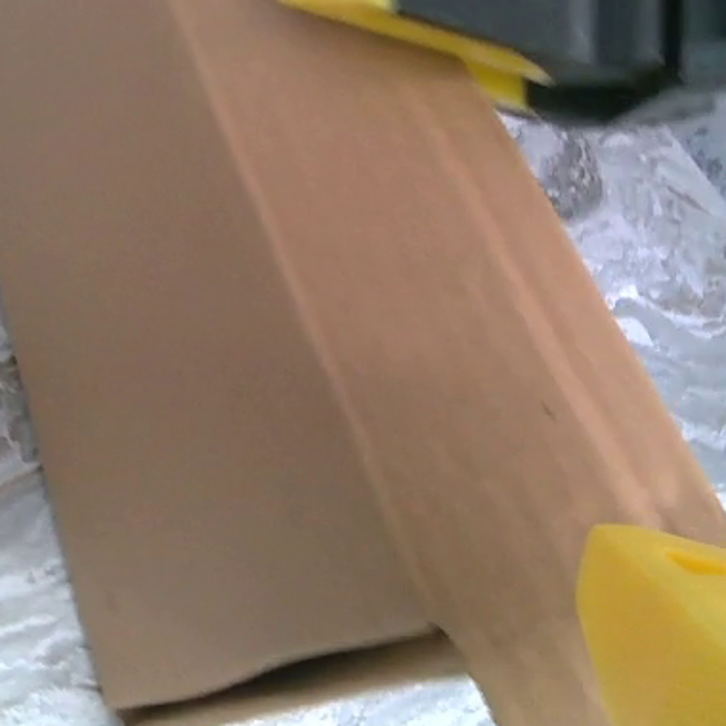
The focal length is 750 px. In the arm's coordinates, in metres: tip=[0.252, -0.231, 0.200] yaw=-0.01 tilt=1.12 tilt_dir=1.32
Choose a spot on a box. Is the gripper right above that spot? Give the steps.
Box: at (224, 304)
Going straight down, the gripper lands at: (21, 716)
Error right in the image ≈ 0.008 m
Error up in the image ≈ 0.071 m
Image right, in the arm's axes = (cos(yaw), sin(yaw)) = (cos(-0.01), sin(-0.01)) = (1.000, -0.010)
Image up, in the arm's axes = (-sin(yaw), cos(yaw)) = (0.010, 1.000)
Move = error right × image right + error up × image up = 0.008 × (1.000, -0.010) + 0.071 × (0.010, 1.000) = (0.009, 0.071) m
Goal = tip + move = (0.252, -0.231) + (0.009, 0.071) = (0.261, -0.160) m
Length of the move = √(0.009² + 0.071²) = 0.072 m
Lined up (within 0.02 m)? 0.072 ≥ 0.02, so no
